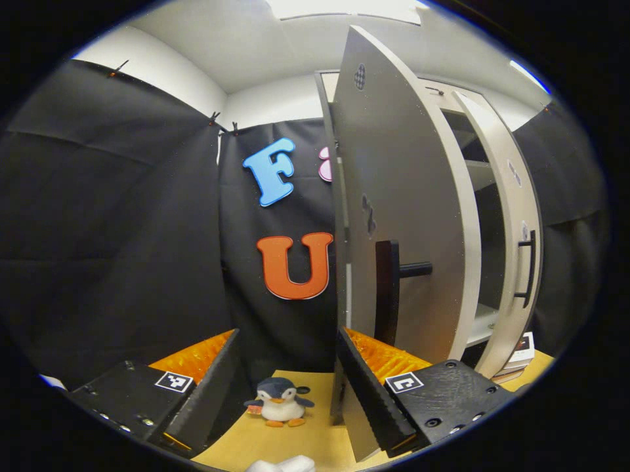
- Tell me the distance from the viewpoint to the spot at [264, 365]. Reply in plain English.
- It's 0.868 meters away.
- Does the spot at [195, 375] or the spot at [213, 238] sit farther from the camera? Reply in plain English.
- The spot at [213, 238] is the more distant one.
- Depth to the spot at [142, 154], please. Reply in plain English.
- About 0.489 meters.
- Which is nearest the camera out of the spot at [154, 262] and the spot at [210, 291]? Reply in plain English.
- Going with the spot at [154, 262].
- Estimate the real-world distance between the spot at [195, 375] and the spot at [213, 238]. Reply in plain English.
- That's roughly 0.886 meters.
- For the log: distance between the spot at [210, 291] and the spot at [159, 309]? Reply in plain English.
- Around 0.273 meters, point to point.
